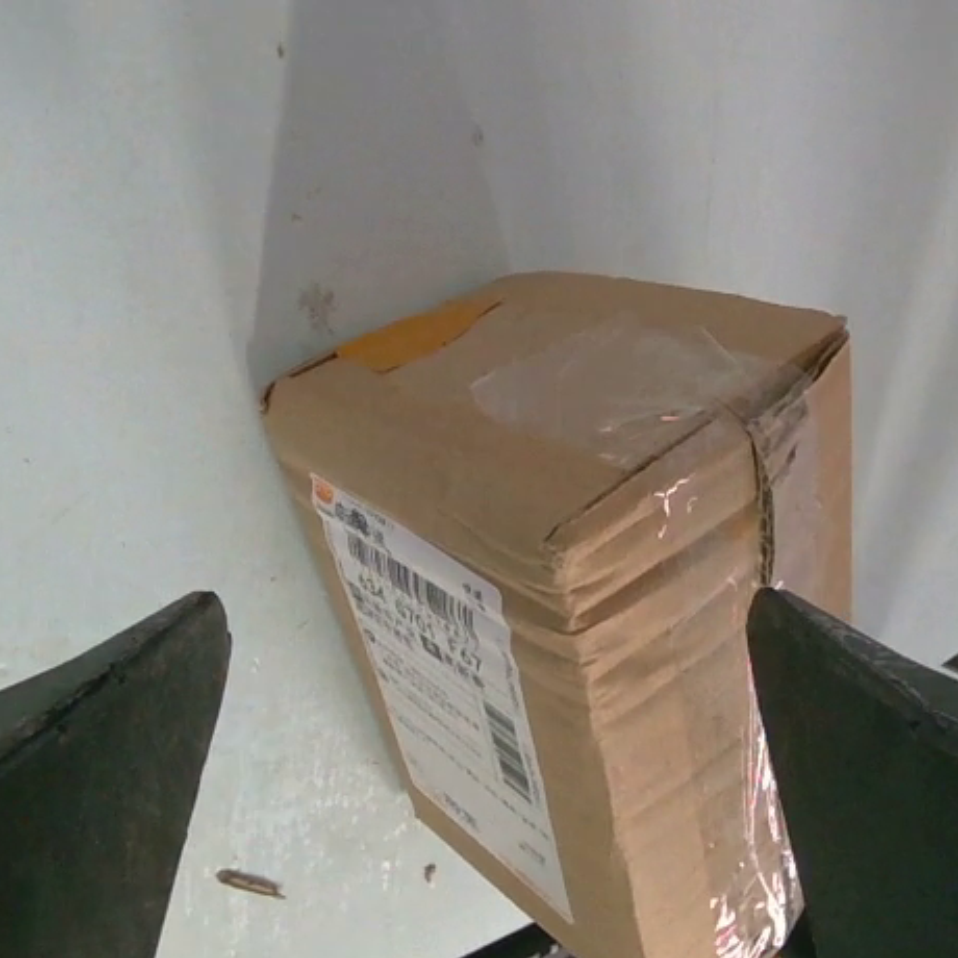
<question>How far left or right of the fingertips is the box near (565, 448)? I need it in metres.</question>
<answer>right 0.016</answer>
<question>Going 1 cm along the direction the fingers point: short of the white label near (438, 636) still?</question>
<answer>Yes</answer>
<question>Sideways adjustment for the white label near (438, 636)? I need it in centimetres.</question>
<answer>left 1.3</answer>
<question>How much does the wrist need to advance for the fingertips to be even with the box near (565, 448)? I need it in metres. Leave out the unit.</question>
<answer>0.044</answer>
